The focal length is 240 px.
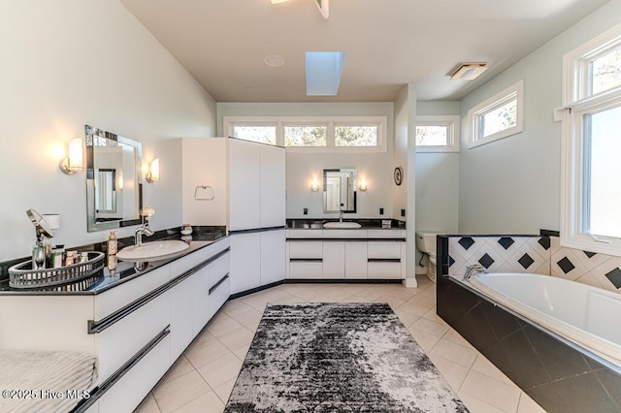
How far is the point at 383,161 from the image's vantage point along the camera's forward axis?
430 centimetres

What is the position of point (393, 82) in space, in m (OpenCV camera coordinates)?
(1.22, -1.81, 3.53)

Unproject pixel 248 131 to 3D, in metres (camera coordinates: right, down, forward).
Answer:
(-1.12, -1.36, 4.36)

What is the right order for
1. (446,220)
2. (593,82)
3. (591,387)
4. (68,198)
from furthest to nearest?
(446,220) > (593,82) > (68,198) > (591,387)

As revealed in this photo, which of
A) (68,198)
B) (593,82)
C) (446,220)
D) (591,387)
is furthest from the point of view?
(446,220)

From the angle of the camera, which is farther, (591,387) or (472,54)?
(472,54)

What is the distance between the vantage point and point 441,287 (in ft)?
8.72

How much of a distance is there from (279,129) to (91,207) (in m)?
3.06

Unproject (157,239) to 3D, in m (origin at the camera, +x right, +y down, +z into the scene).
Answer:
(-1.62, 0.35, 2.55)

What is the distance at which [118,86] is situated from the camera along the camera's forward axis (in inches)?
80.3

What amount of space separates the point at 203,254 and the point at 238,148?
1.49 meters

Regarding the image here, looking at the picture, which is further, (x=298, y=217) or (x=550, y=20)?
(x=298, y=217)

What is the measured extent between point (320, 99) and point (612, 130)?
11.2 ft

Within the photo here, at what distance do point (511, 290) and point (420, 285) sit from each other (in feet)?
4.59

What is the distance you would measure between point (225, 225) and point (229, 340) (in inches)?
56.1

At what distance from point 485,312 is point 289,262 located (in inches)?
99.0

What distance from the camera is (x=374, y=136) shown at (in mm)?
4363

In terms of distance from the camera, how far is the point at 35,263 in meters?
1.25

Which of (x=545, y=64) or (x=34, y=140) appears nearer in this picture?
(x=34, y=140)

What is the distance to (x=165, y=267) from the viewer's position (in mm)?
1707

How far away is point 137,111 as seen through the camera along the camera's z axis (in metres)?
2.27

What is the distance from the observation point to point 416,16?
2232 millimetres

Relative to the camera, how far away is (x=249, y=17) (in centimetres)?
223
